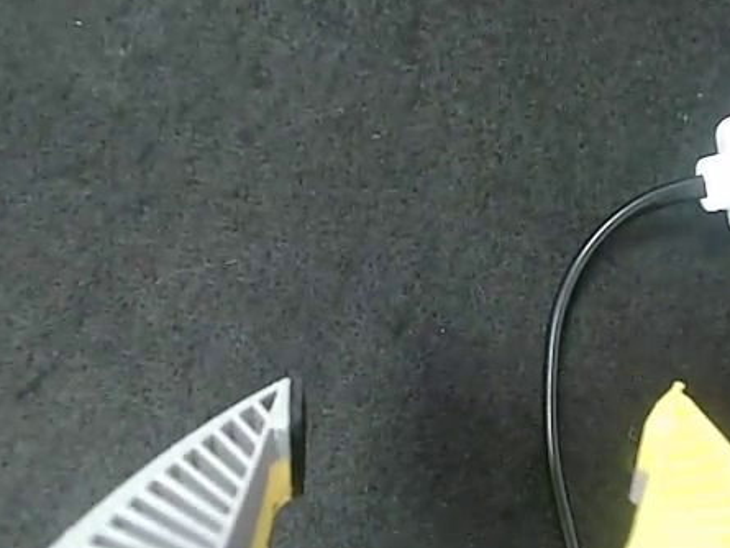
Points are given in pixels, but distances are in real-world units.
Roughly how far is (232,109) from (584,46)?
0.083 meters

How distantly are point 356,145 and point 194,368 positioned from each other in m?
0.063

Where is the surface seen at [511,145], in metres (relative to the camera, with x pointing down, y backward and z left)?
(-0.030, -0.174, -0.034)

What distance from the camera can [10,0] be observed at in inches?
6.92

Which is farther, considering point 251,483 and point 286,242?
point 286,242

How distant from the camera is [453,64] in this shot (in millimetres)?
176

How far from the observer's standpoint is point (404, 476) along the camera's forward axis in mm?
163

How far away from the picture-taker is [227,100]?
0.174 m

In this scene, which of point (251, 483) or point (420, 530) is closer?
point (251, 483)

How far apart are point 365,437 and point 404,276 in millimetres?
37

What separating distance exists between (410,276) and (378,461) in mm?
42

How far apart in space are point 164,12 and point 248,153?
4.0 cm

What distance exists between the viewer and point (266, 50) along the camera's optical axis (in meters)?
0.176

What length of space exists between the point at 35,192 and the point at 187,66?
0.046 metres

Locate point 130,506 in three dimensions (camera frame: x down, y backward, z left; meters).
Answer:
(0.031, -0.097, 0.031)

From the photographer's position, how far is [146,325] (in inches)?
6.55

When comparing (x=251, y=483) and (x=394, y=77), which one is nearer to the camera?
(x=251, y=483)

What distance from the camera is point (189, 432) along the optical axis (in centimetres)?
16.3

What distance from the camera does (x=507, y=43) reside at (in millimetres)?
177

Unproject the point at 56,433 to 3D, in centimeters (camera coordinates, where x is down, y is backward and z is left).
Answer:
(3.5, -16.3, 6.8)

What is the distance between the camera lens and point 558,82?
17.6 centimetres
